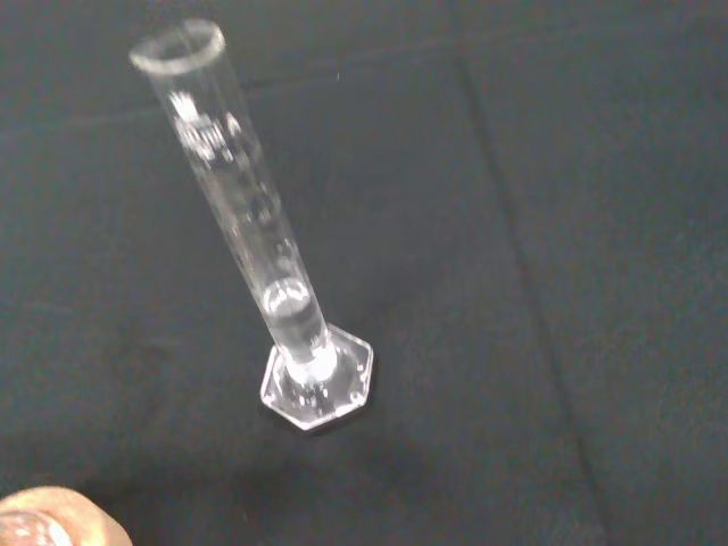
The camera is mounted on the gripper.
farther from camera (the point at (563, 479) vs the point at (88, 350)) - The point at (88, 350).
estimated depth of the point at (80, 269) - 45.7 cm.
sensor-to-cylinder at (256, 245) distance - 28.0 cm.
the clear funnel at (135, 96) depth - Not found.
